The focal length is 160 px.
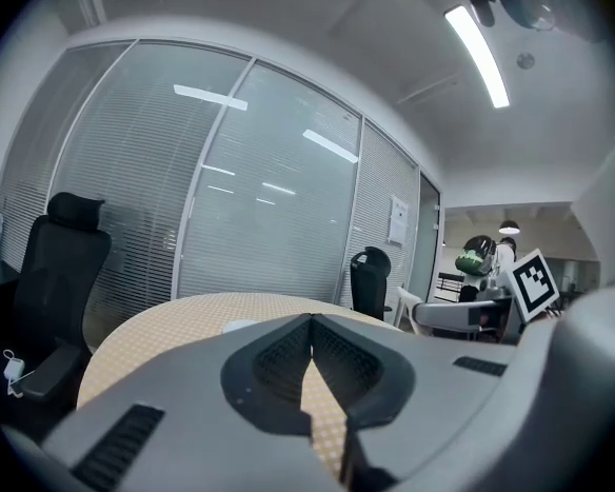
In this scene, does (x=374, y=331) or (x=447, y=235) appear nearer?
(x=374, y=331)

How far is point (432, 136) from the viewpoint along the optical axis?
195.0 centimetres

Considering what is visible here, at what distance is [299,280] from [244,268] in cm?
36.7

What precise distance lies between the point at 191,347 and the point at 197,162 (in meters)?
0.958

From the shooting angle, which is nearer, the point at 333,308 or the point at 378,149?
the point at 333,308

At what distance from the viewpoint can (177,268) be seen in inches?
27.34

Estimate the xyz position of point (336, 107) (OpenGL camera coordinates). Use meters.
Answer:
(0.253, 1.175, -1.075)

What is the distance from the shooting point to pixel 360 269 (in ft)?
2.999

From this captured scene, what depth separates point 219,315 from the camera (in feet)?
1.622

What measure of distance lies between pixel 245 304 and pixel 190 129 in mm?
997

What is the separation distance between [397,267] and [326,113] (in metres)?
1.612

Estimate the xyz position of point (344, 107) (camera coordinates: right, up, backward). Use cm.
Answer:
(34.0, 122.5, -111.5)

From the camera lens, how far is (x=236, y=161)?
0.795 meters

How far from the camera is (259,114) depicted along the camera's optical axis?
0.812m

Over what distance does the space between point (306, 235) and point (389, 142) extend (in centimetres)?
140.8

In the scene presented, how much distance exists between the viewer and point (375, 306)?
2.507 ft

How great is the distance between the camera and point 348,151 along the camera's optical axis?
1155 millimetres

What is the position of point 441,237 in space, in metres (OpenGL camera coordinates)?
(2.166, 0.112, -2.132)

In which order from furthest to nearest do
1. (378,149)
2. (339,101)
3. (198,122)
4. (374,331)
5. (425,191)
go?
(425,191) → (378,149) → (339,101) → (198,122) → (374,331)

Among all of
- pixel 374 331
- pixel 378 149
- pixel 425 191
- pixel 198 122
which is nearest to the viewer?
pixel 374 331

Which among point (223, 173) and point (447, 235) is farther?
point (447, 235)

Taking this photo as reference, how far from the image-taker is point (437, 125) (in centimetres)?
183.9

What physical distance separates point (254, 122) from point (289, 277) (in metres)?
1.018
